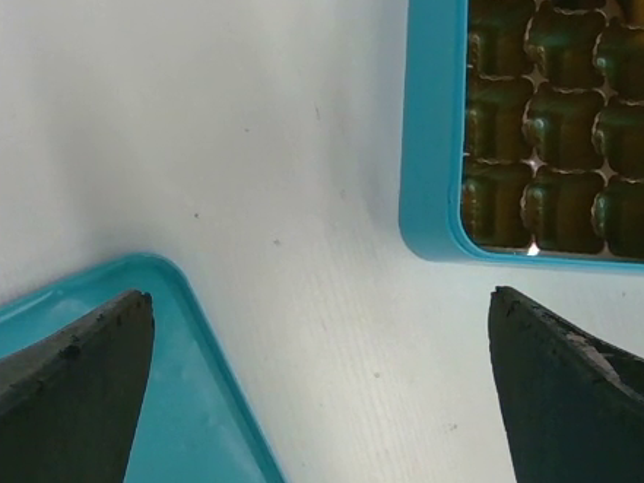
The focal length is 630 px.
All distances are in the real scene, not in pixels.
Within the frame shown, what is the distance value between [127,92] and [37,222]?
0.240 feet

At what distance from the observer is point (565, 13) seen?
32.1 cm

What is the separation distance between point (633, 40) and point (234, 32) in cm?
21.9

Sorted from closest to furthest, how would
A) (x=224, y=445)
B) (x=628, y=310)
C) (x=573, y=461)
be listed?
(x=573, y=461) → (x=224, y=445) → (x=628, y=310)

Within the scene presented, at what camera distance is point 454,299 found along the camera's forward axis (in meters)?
0.34

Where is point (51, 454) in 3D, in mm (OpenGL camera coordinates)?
(-40, -31, -94)

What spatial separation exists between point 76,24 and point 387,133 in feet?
0.53

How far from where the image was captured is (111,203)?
29.4 cm

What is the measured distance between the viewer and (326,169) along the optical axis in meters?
0.33

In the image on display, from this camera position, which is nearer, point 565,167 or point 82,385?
point 82,385

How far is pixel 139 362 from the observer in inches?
5.43

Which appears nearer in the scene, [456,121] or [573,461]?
[573,461]

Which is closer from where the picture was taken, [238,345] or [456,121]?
[456,121]

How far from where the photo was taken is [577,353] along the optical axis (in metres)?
0.10

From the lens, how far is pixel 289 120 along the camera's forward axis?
1.053 ft

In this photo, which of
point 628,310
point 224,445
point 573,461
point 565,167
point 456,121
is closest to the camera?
point 573,461

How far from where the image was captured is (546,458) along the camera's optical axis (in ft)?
0.36

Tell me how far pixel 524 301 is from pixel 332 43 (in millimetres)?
237

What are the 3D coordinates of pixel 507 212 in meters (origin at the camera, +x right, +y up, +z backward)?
(0.092, 0.015, -0.313)

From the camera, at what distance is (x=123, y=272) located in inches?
11.57

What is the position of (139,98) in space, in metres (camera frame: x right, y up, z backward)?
(-0.087, 0.069, -0.300)

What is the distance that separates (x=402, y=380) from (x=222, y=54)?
0.19 metres
